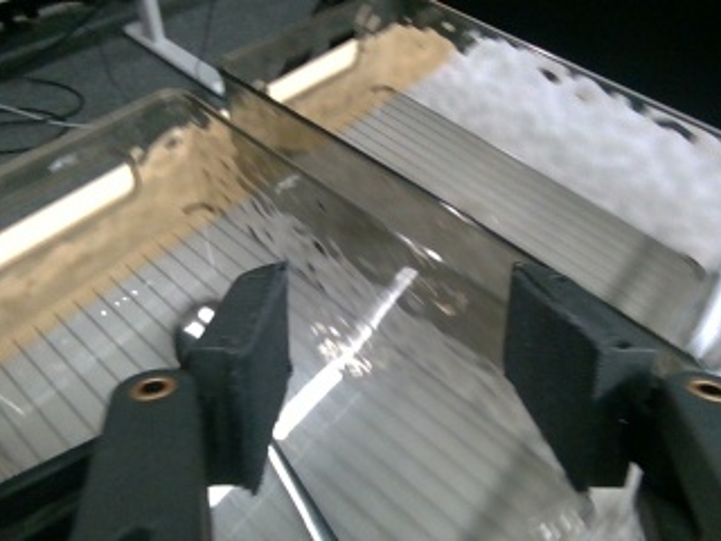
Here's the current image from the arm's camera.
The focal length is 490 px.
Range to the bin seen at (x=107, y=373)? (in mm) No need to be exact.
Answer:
221 mm
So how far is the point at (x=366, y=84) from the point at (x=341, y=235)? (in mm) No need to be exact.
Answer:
188 mm
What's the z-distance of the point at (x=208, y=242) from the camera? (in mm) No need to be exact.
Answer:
269 mm
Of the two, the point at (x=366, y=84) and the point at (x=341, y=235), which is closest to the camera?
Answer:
the point at (x=341, y=235)
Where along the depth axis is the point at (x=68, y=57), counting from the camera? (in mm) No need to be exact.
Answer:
1472 mm
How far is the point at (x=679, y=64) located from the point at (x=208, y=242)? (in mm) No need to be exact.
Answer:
422 mm
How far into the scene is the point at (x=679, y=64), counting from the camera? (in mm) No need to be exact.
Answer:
421 mm
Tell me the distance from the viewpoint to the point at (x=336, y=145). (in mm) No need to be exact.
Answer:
223 mm
